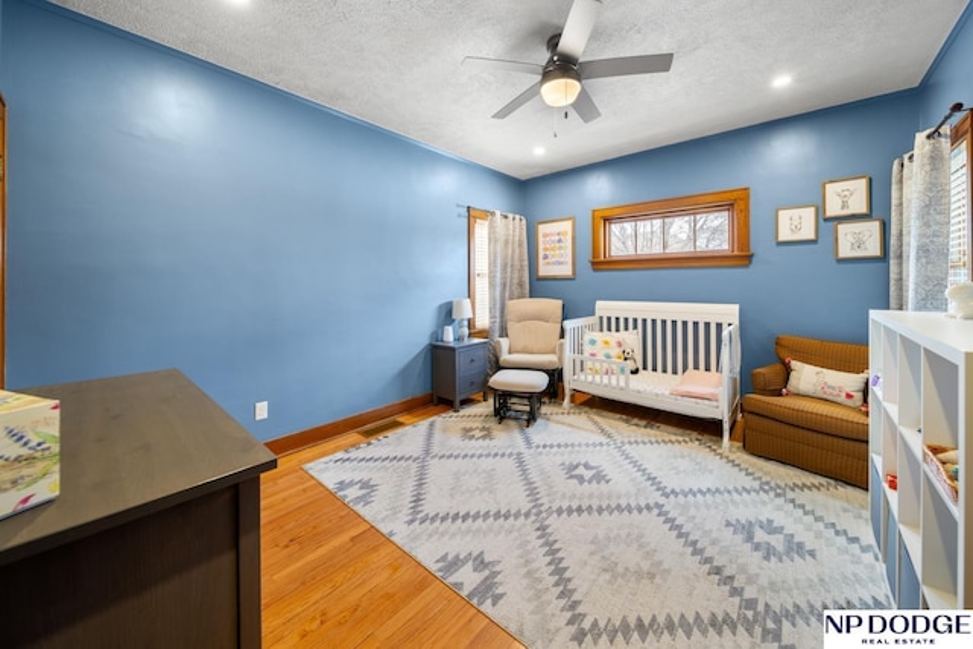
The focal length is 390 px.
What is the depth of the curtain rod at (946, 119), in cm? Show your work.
Endpoints: (926, 138), (972, 107)
Real size ≈ 26.6 cm
Size in pixels = √((972 − 926)² + (138 − 107)²) = 55 px
Distance = focal length × real size / size in pixels = 390 × 26.6 / 55 = 188.6 cm
